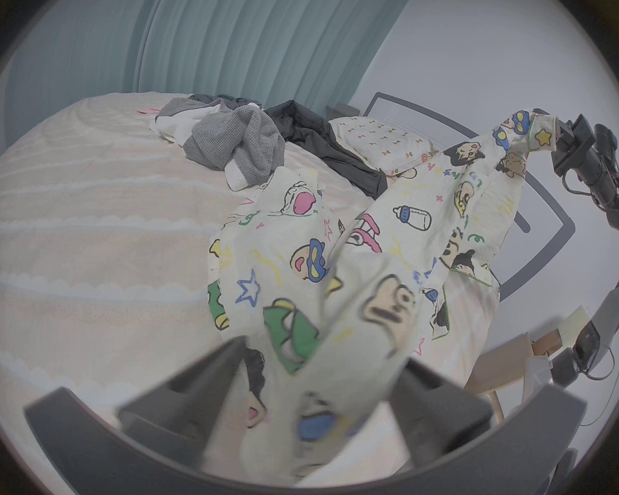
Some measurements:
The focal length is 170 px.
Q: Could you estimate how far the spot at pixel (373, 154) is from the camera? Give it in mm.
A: 757mm
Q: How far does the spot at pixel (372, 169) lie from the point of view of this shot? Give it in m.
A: 0.470m
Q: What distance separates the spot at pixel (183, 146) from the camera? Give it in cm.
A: 21.8cm
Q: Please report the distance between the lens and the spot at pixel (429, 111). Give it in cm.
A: 73.7cm
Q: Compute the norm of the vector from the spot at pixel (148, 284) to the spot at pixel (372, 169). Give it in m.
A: 0.543m
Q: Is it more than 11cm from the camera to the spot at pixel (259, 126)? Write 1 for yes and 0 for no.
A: 1
